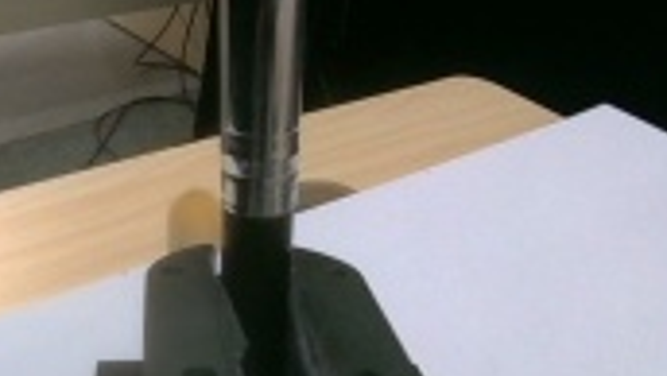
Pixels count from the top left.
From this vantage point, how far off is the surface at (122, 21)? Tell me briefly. About 2.01 m.
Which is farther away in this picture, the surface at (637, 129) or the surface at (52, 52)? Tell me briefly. The surface at (52, 52), I'd say.
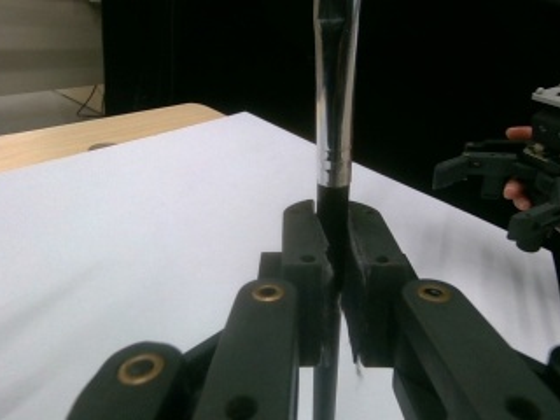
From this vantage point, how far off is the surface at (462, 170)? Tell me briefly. About 0.37 m.
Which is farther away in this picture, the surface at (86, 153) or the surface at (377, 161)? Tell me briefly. The surface at (377, 161), I'd say.
